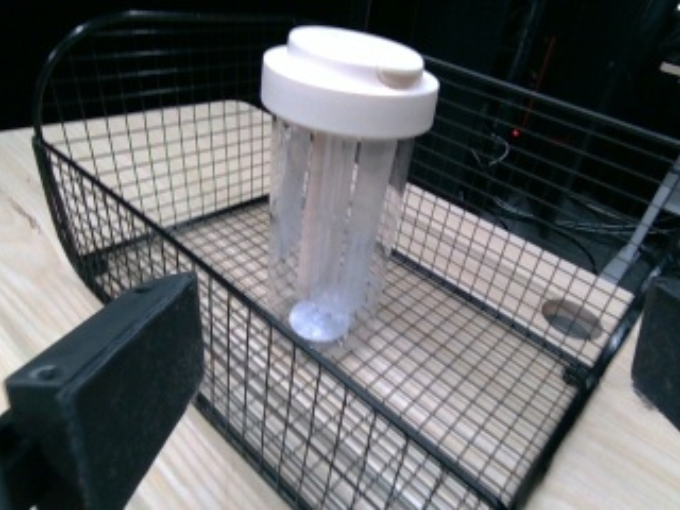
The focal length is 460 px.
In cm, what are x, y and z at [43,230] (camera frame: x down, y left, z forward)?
(-1.9, 23.2, 37.8)

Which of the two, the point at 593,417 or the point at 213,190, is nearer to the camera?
the point at 593,417

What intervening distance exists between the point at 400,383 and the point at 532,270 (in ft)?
0.63

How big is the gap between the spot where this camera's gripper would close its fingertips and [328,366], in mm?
60

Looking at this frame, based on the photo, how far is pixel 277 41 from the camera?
1403mm

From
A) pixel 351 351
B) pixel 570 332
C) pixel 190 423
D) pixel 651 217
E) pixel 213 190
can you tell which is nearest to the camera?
pixel 190 423

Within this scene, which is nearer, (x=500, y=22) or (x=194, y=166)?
(x=194, y=166)

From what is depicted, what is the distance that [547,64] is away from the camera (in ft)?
5.34

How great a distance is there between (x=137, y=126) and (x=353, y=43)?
1.412ft

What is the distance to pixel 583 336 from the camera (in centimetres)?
34.4

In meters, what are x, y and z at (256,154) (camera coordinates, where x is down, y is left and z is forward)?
(-0.118, 0.096, 0.546)

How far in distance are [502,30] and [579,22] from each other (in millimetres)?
236

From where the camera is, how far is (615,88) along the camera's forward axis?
1337 millimetres

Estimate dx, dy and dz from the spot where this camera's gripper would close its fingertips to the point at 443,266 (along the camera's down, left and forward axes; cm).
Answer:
(0.4, -7.4, 28.8)

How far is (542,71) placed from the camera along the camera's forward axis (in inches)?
64.21

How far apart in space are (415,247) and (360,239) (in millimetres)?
191

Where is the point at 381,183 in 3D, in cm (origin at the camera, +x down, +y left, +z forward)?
(-3.4, -2.0, 22.3)

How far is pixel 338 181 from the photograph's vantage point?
217mm

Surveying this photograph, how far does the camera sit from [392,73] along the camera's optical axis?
191 mm

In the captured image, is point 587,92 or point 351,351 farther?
point 587,92

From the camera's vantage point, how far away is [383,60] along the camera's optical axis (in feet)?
0.64

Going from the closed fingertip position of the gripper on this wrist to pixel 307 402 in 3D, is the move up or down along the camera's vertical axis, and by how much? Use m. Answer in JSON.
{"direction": "down", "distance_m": 0.079}

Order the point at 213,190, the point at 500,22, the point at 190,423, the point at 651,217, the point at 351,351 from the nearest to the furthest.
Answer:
the point at 190,423, the point at 351,351, the point at 213,190, the point at 500,22, the point at 651,217

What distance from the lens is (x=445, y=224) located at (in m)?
0.46

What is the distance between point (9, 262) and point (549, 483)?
1.250 feet

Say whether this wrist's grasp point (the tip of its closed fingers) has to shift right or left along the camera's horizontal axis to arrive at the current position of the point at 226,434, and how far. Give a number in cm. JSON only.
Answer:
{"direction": "left", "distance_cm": 7.6}

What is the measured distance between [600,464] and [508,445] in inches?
2.21
